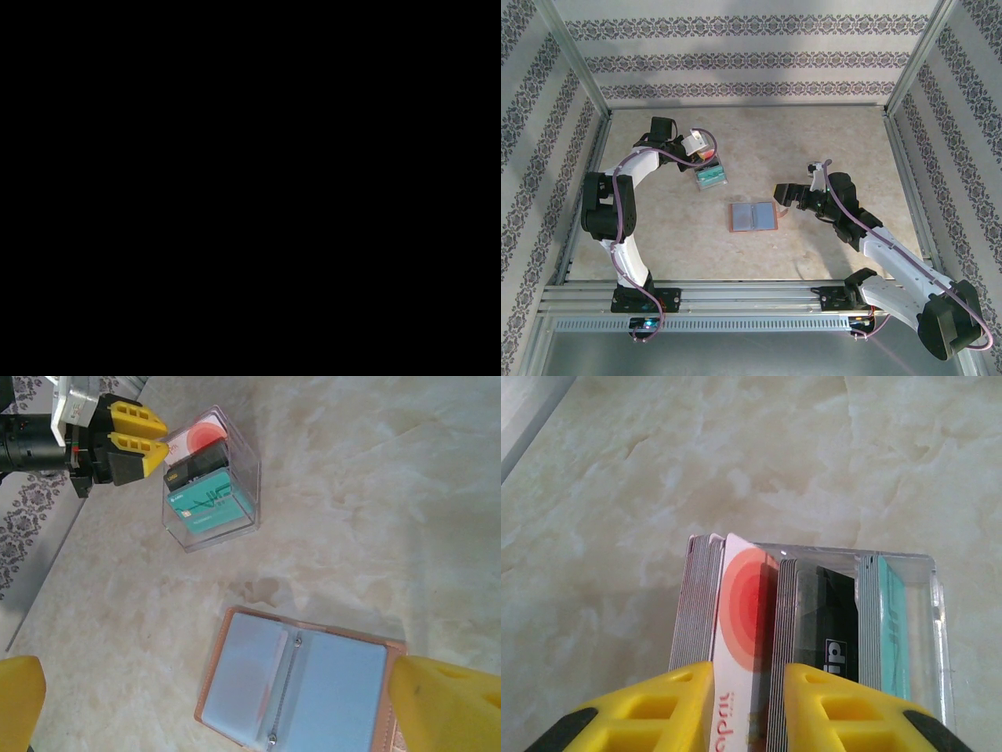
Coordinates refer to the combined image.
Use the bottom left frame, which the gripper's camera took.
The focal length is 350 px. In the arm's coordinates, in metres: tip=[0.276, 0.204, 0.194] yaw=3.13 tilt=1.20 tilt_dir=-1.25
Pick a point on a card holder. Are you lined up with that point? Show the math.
Card holder: at (331, 676)
Going straight down, the gripper lands at: (416, 738)
Error right in the image ≈ -0.040 m
Error up in the image ≈ 0.042 m
Image right, in the arm's axes = (cos(yaw), sin(yaw)) = (cos(3.13), sin(3.13)) = (-1.000, 0.012)
Image up, in the arm's axes = (-sin(yaw), cos(yaw)) = (-0.012, -1.000)
Move = error right * image right + error up * image up = -0.040 * (-1.000, 0.012) + 0.042 * (-0.012, -1.000) = (0.039, -0.042) m
Goal = tip + move = (0.276, 0.204) + (0.039, -0.042) = (0.315, 0.162) m
Length of the move = sqrt(0.039^2 + (-0.042)^2) = 0.057 m
Lined up (within 0.02 m)? 0.057 >= 0.02, so no
